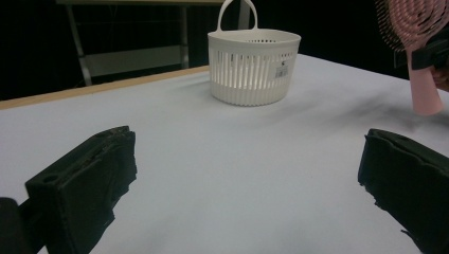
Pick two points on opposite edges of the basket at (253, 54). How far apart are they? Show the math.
True size ≈ 14.1 cm
Edges: (208, 44), (294, 65)
Size in pixels = √((294 - 208)² + (65 - 44)²) = 89 px
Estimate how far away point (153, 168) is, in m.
0.236
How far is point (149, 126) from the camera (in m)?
0.310
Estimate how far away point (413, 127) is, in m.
0.338
